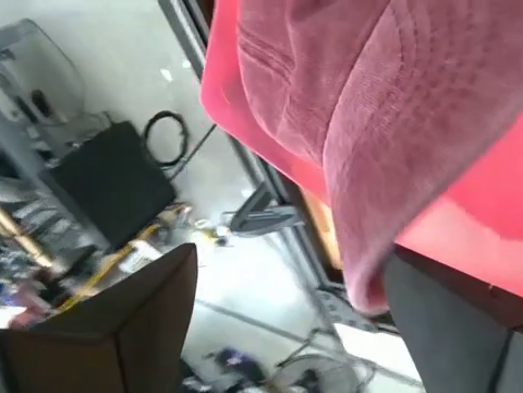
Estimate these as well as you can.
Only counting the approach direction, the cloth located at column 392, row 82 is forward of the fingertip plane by 3 centimetres.
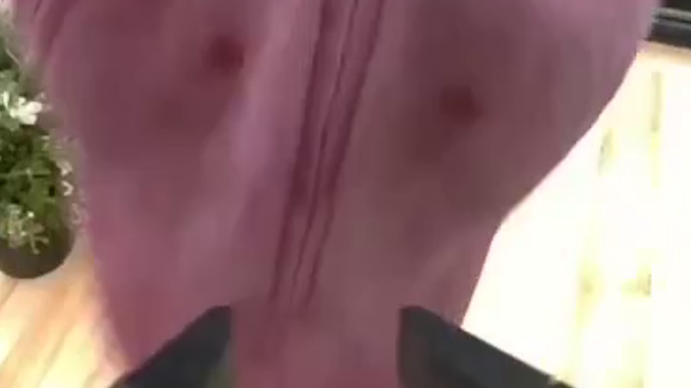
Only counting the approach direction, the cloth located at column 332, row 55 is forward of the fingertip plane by 3 centimetres.
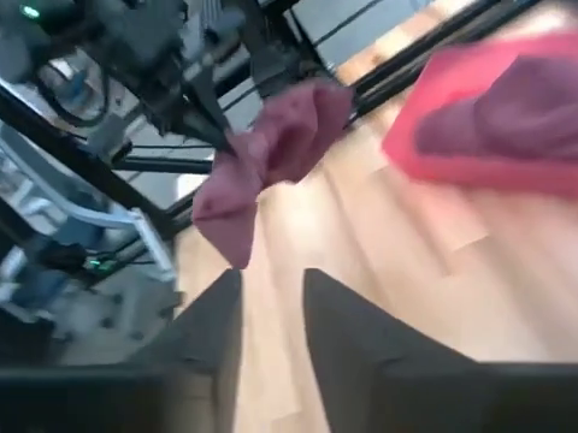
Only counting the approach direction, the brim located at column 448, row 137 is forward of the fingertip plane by 36 centimetres.
